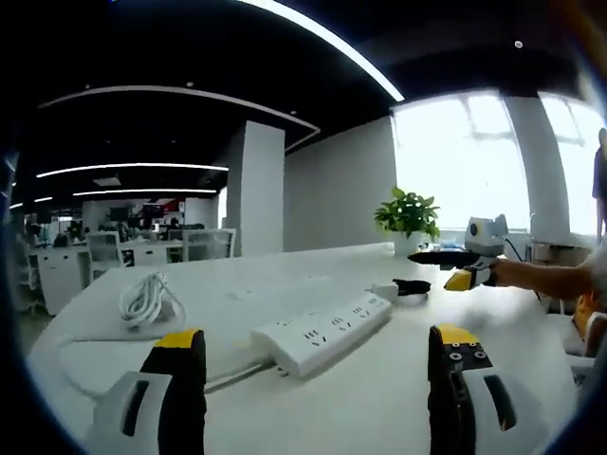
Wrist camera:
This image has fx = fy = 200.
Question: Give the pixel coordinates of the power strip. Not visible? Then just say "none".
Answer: (325, 332)

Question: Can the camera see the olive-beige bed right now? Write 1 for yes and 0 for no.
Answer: 0

